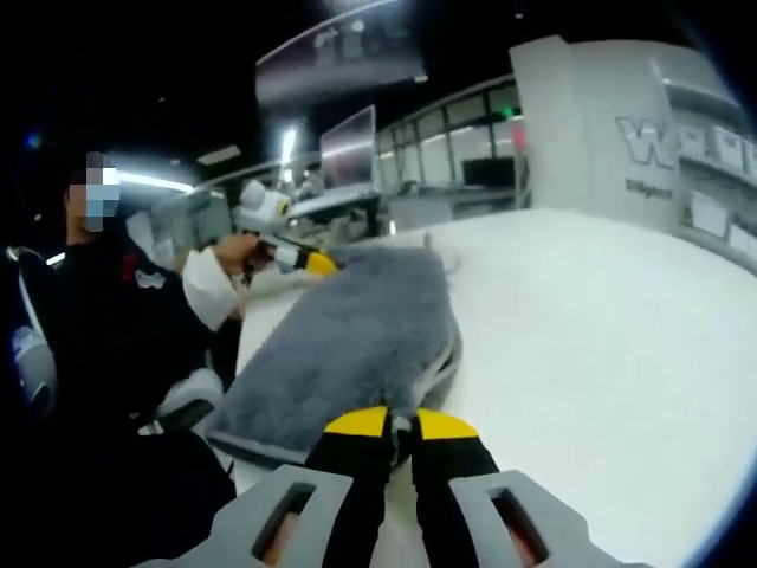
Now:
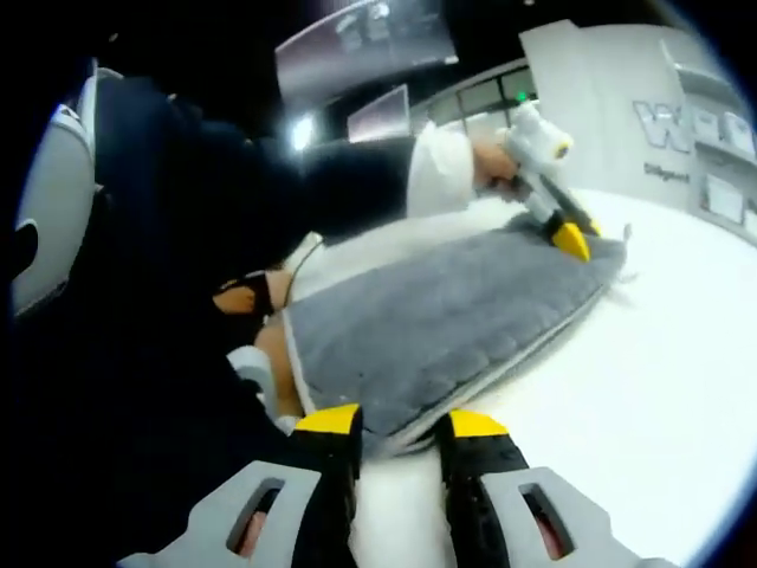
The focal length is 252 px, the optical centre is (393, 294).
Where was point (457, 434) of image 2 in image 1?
on the gripper
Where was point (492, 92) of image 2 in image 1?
[478, 107]
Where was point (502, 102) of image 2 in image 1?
[486, 116]
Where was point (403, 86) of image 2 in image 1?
[371, 107]
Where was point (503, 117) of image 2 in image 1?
[487, 132]
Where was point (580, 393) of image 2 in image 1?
hidden
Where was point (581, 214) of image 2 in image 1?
moved
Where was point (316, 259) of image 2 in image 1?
hidden
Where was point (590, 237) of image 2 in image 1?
moved
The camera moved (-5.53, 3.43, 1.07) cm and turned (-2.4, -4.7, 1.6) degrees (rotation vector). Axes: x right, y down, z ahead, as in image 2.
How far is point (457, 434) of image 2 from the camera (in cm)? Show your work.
Match in image 1: it moves with the camera, so can't triangulate
Estimated depth ≈ 8.2 cm
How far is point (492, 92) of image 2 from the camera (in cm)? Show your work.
Match in image 1: (478, 107)
Lens distortion: too large to triangulate
Estimated depth ≈ 278.4 cm
